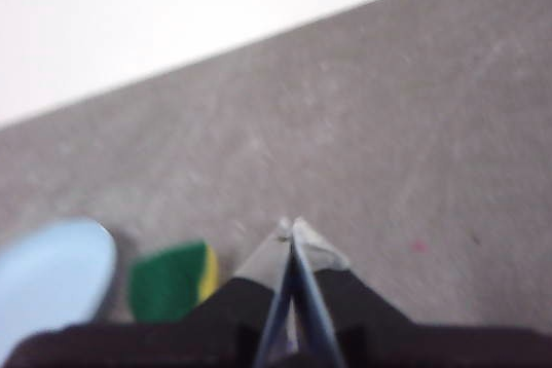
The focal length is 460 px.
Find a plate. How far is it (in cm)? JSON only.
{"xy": [34, 295], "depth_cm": 43.1}
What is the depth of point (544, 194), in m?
0.318
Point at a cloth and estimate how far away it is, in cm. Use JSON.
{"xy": [171, 280], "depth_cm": 33.5}
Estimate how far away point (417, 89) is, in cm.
48.4
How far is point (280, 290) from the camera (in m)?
0.099
